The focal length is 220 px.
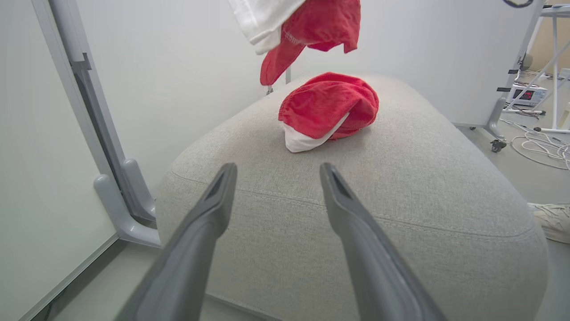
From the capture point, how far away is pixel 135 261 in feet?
1.84

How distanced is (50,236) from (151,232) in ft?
0.66

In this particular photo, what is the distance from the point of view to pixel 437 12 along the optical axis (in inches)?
41.14

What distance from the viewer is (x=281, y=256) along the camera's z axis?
276 millimetres

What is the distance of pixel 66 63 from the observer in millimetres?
398

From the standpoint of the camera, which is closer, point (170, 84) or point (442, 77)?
point (170, 84)

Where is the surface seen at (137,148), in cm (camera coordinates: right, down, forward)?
(-40.3, -1.4, 58.2)

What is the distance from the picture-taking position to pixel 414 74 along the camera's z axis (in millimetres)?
1200

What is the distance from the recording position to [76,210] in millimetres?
447

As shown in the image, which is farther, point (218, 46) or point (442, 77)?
point (442, 77)

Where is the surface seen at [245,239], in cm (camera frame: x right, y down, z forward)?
(-5.4, 11.4, 28.7)

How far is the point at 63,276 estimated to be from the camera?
42.9cm

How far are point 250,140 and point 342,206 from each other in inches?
12.23

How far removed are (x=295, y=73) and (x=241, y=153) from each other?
45.72 inches

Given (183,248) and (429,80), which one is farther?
(429,80)

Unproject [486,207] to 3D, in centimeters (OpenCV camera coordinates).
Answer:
(22.5, 6.1, 23.5)

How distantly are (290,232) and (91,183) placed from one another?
49.1 centimetres

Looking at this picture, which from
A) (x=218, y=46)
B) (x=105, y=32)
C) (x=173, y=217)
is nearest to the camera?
(x=173, y=217)

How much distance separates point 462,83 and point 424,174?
4.076 feet

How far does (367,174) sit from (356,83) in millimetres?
142

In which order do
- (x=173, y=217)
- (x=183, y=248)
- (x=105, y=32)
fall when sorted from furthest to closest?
(x=105, y=32) → (x=173, y=217) → (x=183, y=248)

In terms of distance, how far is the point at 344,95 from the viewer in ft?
0.97

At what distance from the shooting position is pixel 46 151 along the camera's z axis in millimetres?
386
